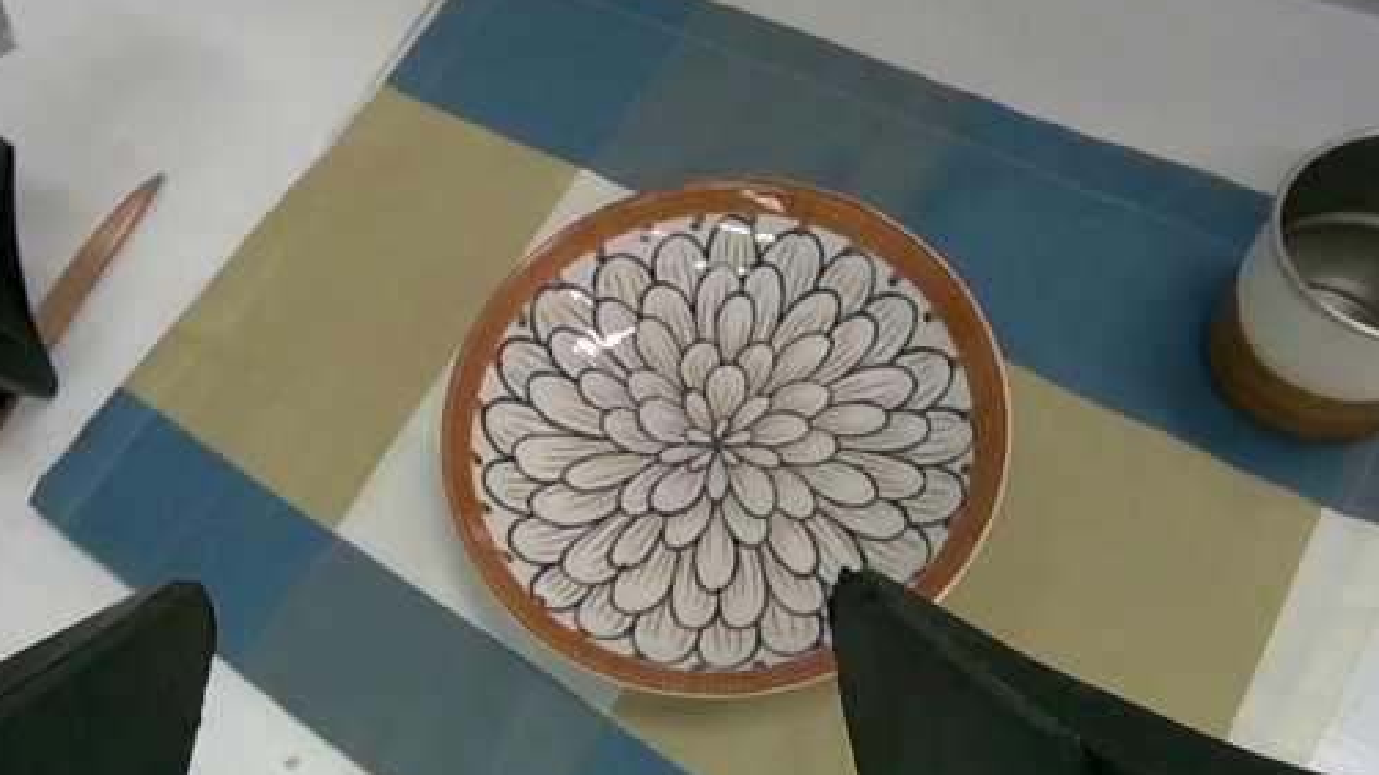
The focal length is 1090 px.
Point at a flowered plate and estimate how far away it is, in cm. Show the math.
Pixel: (726, 397)
Opposite edges: (443, 438), (1006, 438)
Size in pixels = 1006 − 443 = 563 px
Physical size ≈ 20.1 cm
Depth = focal length × physical size ÷ size in pixels = 1090 × 20.1 ÷ 563 = 38.9 cm
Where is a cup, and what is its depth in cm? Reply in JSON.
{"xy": [1317, 342], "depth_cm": 33.5}
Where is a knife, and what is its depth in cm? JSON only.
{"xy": [61, 303], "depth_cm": 52.1}
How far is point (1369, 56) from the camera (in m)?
0.434
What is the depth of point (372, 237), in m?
0.496
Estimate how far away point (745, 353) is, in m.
0.430
